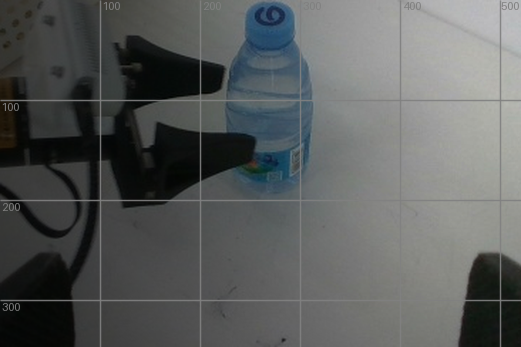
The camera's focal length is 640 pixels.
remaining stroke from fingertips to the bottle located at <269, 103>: 31.6 centimeters
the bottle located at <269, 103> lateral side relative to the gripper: Right
